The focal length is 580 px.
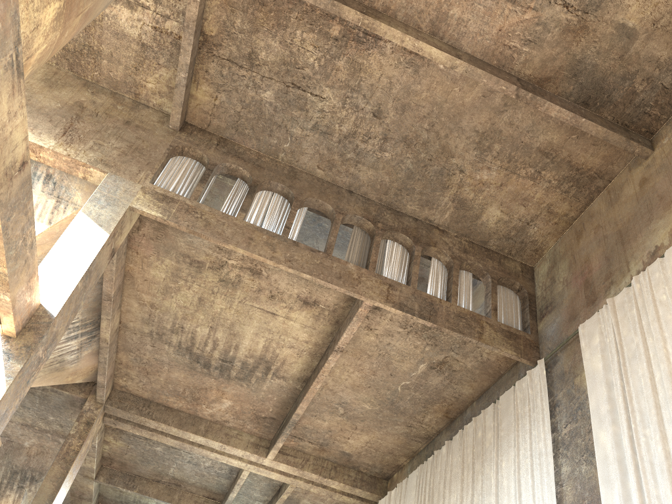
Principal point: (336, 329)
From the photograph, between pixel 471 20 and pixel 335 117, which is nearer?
pixel 471 20

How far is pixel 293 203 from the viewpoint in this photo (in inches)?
442

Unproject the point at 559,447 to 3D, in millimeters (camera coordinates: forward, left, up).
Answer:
(9484, -3675, -1928)

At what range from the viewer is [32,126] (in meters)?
10.0

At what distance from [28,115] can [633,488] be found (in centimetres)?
1121

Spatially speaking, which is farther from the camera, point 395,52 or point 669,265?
point 395,52

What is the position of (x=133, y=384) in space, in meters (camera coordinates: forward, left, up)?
(15.24, 5.35, -1.45)

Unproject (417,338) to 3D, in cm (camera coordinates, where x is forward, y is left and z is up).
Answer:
(1189, -168, -18)

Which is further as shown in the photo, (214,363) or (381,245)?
(214,363)

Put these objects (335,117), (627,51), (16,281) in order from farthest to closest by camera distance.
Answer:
(335,117) → (627,51) → (16,281)

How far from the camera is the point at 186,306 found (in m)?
12.4

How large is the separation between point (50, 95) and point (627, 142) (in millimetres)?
10323

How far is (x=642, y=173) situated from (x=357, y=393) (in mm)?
7394

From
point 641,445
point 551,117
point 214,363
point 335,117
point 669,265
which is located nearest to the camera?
point 641,445

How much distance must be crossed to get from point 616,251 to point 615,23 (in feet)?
11.7

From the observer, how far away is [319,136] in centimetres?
1125

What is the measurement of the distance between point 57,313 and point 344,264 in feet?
16.2

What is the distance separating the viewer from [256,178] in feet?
37.0

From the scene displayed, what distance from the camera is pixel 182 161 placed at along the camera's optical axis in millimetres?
11276

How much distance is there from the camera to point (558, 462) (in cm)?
937

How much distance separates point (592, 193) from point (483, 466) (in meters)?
5.71

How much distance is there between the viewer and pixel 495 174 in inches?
442

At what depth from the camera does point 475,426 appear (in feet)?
40.2
